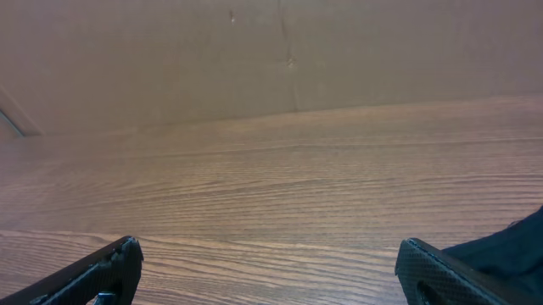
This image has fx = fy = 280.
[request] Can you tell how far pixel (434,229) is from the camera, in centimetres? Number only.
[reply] 29.7
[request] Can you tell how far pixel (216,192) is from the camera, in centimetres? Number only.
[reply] 42.9
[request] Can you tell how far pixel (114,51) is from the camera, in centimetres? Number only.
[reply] 64.3
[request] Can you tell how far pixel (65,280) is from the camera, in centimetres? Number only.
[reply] 6.2
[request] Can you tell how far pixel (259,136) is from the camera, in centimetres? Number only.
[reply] 56.6
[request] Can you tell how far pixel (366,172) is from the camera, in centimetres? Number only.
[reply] 40.3
